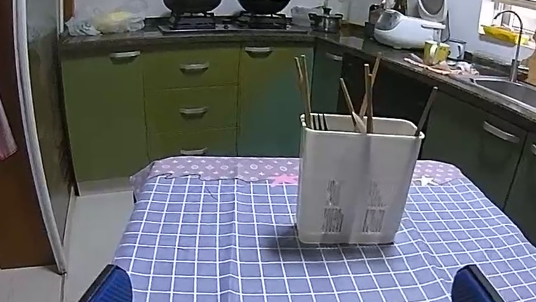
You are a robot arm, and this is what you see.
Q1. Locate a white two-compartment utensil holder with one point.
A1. (358, 184)

